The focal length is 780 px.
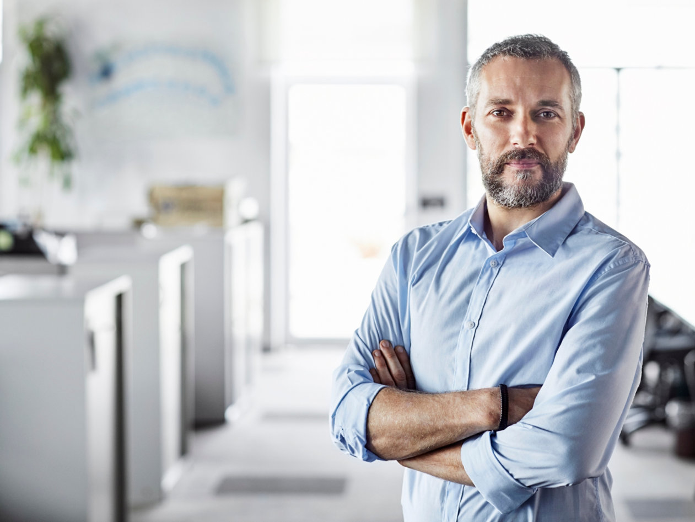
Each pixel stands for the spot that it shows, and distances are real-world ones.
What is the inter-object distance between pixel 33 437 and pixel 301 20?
4940 mm

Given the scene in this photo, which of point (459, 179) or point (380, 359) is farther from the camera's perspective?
point (459, 179)

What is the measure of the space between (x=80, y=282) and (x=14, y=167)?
4.84m

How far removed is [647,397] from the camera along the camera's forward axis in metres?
4.95

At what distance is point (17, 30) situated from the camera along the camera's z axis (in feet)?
22.3

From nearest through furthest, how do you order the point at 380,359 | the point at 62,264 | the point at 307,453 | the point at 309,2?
the point at 380,359 → the point at 62,264 → the point at 307,453 → the point at 309,2

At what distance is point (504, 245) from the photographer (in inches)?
56.8

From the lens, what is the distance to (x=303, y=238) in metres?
7.15

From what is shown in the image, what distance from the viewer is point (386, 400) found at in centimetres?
146

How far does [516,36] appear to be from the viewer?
1440mm

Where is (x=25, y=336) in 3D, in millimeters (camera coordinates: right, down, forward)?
(-1003, 236, 2435)

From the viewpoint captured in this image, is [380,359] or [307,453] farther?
[307,453]

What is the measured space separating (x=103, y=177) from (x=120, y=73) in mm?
931

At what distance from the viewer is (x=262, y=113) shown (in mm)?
6833

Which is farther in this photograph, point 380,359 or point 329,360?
point 329,360

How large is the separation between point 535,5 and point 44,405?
4656mm

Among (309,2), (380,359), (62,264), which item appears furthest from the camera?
(309,2)

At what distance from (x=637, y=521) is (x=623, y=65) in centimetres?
294

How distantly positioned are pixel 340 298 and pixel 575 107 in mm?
5824

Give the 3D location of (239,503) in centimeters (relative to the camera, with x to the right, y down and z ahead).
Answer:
(-48, 108, 348)

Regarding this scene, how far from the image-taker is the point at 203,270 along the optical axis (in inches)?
182

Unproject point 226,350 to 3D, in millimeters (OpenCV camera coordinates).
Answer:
(-725, 538, 4704)

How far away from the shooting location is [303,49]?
22.0 feet
